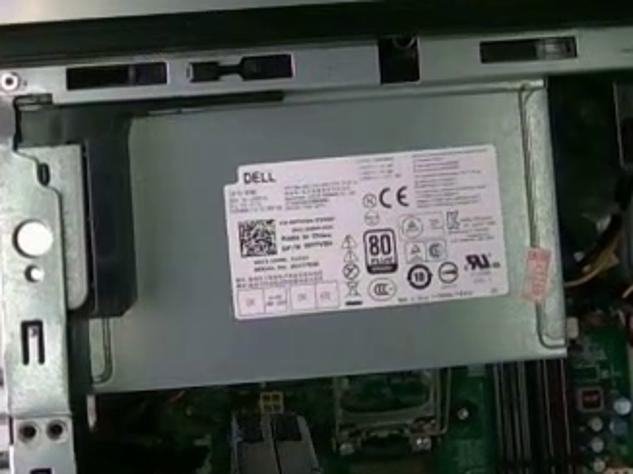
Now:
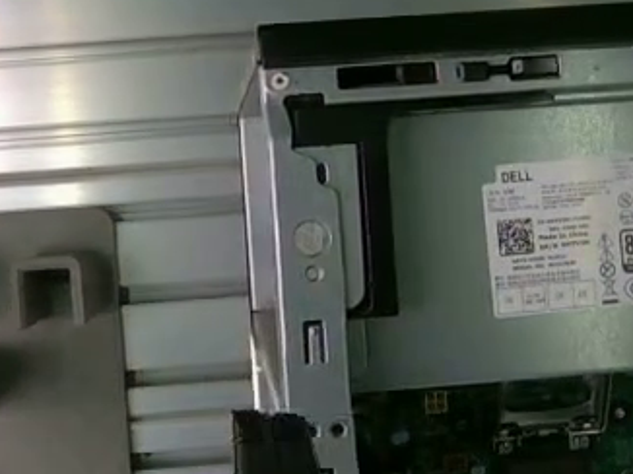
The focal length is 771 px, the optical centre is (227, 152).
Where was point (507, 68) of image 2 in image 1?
[239, 69]
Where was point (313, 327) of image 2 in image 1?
[32, 328]
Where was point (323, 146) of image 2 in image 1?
[46, 147]
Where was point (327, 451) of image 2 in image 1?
[42, 452]
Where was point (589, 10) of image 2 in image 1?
[322, 9]
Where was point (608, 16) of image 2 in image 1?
[342, 15]
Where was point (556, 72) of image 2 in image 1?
[289, 73]
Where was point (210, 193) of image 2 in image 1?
hidden
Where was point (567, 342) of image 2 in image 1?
[309, 344]
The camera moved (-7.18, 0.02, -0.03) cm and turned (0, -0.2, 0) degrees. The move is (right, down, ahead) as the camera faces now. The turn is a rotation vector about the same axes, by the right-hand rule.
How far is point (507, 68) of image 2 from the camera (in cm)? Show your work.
Match in image 1: (239, 69)
Lens distortion: small
Without the rotation = (239, 69) rotated by (0, 0.2, 0) degrees = (242, 69)
Shift in x = 242 - 507 = -265 px
Pixels from centre = 242 - 227 = 15 px
Depth = (focal length * move right - pixels from centre * move ahead) / shift = (771 * (-7.18) - 15 * (-0.03)) / (-265) = (-5535.78 - (-0.45)) / (-265) = -5535.33 / (-265) = 20.9 cm
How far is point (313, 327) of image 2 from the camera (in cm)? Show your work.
Match in image 1: (32, 328)
Lens distortion: small
Without the rotation = (32, 328) rotated by (0, 0.2, 0) degrees = (35, 328)
Shift in x = 35 - 313 = -278 px
Pixels from centre = 35 - 227 = -192 px
Depth = (focal length * move right - pixels from centre * move ahead) / shift = (771 * (-7.18) - (-192) * (-0.03)) / (-278) = (-5535.78 - 5.76) / (-278) = -5541.54 / (-278) = 19.9 cm
